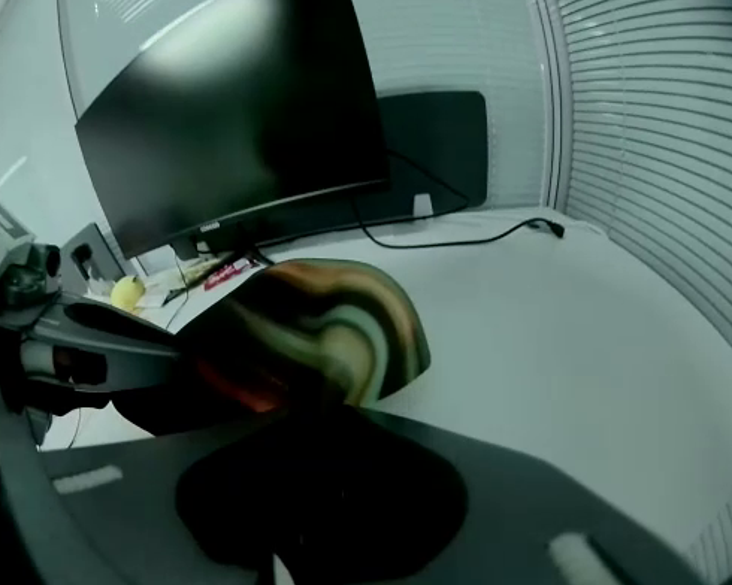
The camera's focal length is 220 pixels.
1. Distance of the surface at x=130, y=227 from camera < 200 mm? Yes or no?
no
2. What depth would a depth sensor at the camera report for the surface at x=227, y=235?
~442 mm
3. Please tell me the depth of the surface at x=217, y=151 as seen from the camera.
~259 mm
